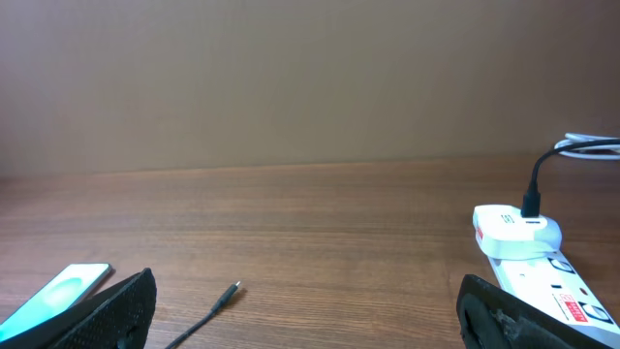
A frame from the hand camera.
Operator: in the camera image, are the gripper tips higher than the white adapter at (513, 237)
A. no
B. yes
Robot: A.
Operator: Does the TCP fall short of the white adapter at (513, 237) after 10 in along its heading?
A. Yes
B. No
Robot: B.
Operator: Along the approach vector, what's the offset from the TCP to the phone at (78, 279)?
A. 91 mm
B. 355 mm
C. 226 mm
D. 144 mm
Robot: C.
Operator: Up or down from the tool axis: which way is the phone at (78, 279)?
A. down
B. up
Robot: A.
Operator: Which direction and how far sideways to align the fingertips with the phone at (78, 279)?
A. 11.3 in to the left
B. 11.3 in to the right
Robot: A.
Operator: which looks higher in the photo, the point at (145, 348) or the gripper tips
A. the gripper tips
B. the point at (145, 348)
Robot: A.
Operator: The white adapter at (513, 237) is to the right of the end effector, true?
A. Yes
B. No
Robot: A.
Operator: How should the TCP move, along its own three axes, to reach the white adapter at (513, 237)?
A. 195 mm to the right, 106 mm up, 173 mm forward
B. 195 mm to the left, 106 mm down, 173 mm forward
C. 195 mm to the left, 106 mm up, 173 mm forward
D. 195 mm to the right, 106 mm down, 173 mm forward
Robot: D.
